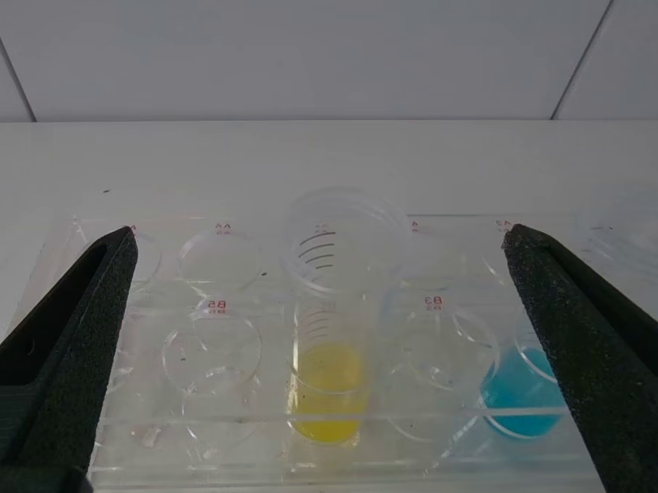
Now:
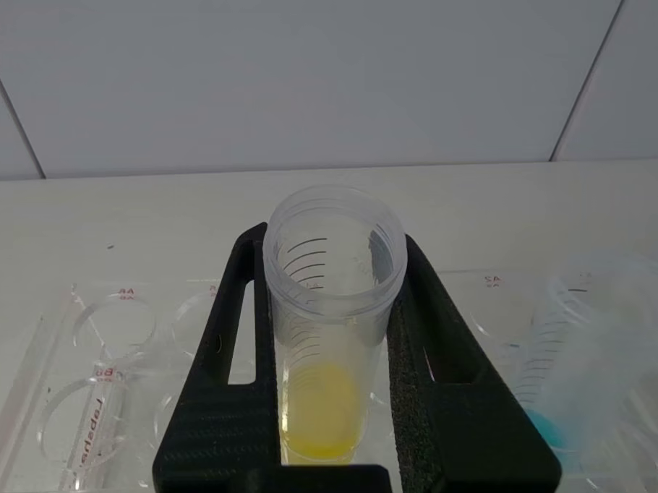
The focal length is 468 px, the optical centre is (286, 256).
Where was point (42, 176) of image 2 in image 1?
[33, 119]
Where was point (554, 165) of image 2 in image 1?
[555, 123]
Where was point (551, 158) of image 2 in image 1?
[552, 116]
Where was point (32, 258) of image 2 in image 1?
[24, 201]
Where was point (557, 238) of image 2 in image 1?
[555, 193]
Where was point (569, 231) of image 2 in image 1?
[567, 187]
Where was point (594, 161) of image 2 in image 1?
[593, 120]
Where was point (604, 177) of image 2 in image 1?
[602, 136]
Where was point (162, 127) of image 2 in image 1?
[158, 70]
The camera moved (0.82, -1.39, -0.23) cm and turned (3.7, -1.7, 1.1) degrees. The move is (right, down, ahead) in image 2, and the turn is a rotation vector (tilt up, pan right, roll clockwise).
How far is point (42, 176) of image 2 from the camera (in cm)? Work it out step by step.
Same point in image 1: (33, 119)
Lens distortion: small
Without the rotation = (33, 119) rotated by (-3.7, 1.7, -1.1) degrees = (52, 158)
Disparity in y = 158 - 176 = -18 px
Pixels from centre = 158 - 256 = -98 px
Depth = (focal length × move down - pixels from centre × move ahead) / disparity = (468 × (-1.39) - (-98) × (-0.23)) / (-18) = (-650.52 - 22.54) / (-18) = -673.06 / (-18) = 37.4 cm
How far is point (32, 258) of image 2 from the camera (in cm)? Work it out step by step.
Same point in image 1: (24, 201)
Lens distortion: small
Without the rotation = (24, 201) rotated by (-3.7, 1.7, -1.1) degrees = (43, 237)
Disparity in y = 237 - 258 = -21 px
Pixels from centre = 237 - 256 = -19 px
Depth = (focal length × move down - pixels from centre × move ahead) / disparity = (468 × (-1.39) - (-19) × (-0.23)) / (-21) = (-650.52 - 4.37) / (-21) = -654.89 / (-21) = 31.2 cm
